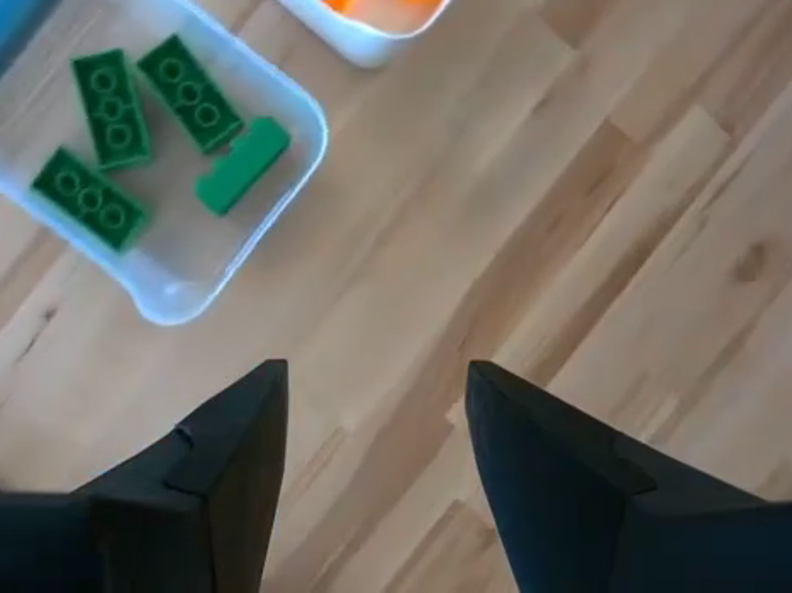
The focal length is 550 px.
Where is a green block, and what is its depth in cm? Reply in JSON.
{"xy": [187, 90], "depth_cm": 32.3}
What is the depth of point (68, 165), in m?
0.321
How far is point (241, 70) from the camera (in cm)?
34.8
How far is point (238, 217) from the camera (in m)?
0.355
